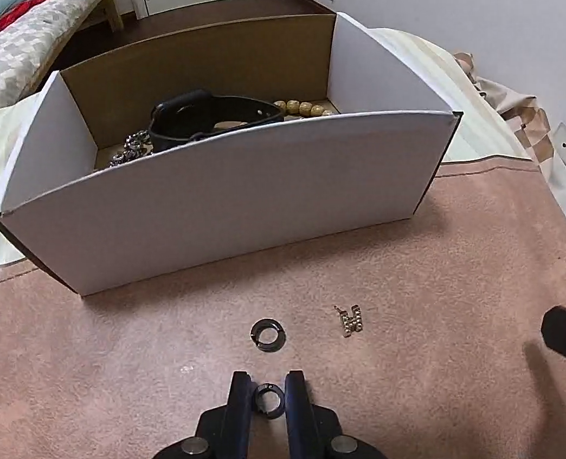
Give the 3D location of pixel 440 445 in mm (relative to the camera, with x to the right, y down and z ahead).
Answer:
(67, 85, 104)

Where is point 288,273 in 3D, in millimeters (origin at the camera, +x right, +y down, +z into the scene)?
(3, 20, 150)

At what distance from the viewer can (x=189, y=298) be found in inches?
5.59

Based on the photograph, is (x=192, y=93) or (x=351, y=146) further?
(x=192, y=93)

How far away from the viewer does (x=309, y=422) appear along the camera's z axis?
83 millimetres

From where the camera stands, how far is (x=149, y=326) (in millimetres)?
134

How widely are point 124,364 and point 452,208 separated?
19.0 cm

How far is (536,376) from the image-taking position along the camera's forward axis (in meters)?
0.119

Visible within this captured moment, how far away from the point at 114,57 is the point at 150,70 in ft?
0.081

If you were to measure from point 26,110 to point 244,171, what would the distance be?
316mm

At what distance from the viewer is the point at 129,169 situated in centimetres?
9.5

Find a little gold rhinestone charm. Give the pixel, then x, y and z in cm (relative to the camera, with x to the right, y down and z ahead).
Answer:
(351, 320), at (3.0, 3.8, 13.6)

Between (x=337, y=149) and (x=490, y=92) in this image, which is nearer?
(x=337, y=149)

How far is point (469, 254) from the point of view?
0.521 feet

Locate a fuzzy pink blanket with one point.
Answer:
(100, 359)

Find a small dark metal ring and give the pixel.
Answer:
[268,333]

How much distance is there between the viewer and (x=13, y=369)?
11.6 cm

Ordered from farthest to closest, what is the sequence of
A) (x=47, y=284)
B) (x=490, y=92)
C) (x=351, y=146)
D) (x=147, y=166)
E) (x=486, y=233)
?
(x=490, y=92) → (x=486, y=233) → (x=47, y=284) → (x=351, y=146) → (x=147, y=166)

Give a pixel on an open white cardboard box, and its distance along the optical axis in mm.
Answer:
(220, 208), 125 mm

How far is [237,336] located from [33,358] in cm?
10.7

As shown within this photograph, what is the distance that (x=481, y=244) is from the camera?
163 mm
